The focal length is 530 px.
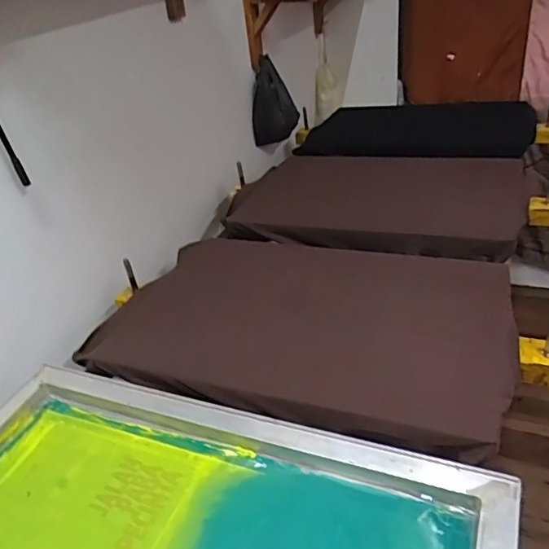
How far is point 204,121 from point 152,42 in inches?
10.40

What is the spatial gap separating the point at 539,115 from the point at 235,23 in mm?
1043

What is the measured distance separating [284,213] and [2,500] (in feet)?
3.365

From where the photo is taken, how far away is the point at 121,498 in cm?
61.6

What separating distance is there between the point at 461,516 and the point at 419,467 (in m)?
0.060

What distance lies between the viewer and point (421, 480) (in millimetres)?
560

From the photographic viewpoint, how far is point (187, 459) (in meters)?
0.648

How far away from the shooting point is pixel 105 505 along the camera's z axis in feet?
2.006

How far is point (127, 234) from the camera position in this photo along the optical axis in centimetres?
132.2

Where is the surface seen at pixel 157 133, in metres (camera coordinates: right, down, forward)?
(-0.302, -0.363, 1.359)

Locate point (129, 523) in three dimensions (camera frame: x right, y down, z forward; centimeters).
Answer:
(-16.3, 27.8, 58.8)

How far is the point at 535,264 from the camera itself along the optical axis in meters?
2.173

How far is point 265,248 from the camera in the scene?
107.4 cm

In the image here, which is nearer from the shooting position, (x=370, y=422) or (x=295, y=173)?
(x=370, y=422)

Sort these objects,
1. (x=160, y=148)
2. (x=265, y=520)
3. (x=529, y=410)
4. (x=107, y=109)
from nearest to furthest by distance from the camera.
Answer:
(x=265, y=520) < (x=107, y=109) < (x=160, y=148) < (x=529, y=410)

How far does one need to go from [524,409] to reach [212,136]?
128.3 centimetres

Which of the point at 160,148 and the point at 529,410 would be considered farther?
the point at 529,410

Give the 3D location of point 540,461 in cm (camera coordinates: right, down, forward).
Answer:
(78.0, 54.8, 154.2)

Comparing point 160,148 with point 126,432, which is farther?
point 160,148

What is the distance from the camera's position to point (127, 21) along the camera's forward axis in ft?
3.796

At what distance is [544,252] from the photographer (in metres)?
2.101

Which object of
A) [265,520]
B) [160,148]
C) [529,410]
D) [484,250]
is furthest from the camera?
[529,410]

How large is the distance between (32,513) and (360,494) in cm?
38.1
